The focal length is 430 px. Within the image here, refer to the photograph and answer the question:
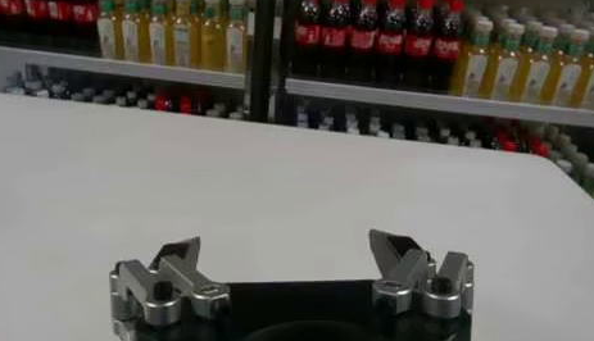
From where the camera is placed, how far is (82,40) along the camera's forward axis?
1161 millimetres

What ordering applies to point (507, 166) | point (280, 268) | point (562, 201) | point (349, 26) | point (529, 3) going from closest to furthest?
point (280, 268) → point (562, 201) → point (507, 166) → point (349, 26) → point (529, 3)

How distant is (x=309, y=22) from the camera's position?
1.073 metres

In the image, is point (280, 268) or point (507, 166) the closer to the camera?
point (280, 268)

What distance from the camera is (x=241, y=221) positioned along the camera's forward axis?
1.410 ft

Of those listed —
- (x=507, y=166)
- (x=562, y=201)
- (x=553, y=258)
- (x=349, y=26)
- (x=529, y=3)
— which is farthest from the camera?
(x=529, y=3)

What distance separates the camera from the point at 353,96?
1.118 meters

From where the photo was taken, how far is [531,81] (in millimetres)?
1083

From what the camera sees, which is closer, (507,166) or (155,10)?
(507,166)

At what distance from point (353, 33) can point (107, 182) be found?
799mm

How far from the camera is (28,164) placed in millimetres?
481

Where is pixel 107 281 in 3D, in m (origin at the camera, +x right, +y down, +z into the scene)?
(-0.154, 0.089, 0.339)

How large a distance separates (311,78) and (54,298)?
90.2cm

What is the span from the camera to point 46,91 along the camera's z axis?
1.292 meters

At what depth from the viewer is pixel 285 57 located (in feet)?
3.625

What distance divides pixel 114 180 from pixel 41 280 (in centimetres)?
16.0

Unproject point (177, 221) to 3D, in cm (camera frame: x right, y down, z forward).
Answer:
(-11.8, 5.0, 41.7)

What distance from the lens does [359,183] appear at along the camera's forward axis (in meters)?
0.517

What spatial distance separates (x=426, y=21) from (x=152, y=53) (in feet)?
2.401

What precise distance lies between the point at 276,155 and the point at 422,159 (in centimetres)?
20.4

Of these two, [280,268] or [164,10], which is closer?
[280,268]

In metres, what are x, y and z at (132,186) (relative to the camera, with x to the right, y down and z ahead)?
(-0.183, 0.018, 0.465)

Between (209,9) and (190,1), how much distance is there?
0.057 meters
